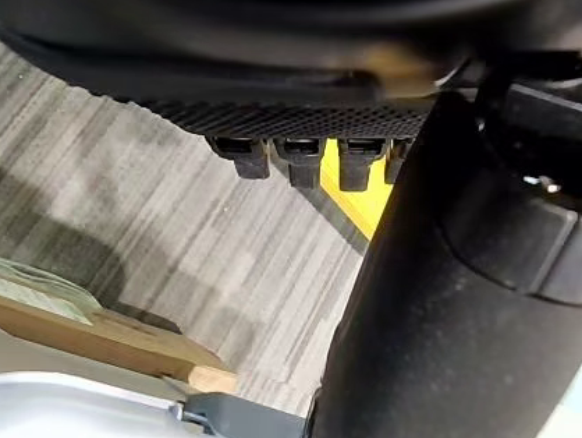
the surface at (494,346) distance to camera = 64 millimetres
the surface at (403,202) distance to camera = 69 millimetres
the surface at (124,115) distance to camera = 614 millimetres
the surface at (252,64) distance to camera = 60 millimetres
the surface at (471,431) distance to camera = 73 millimetres
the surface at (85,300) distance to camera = 561 millimetres
